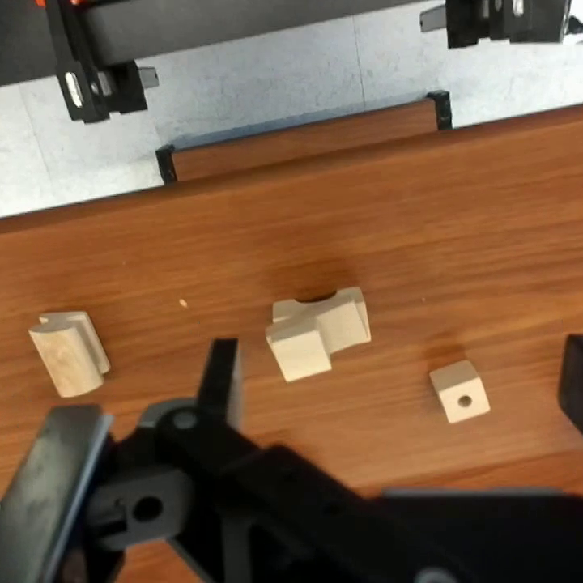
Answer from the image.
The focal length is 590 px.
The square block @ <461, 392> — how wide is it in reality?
approximately 1.3 inches
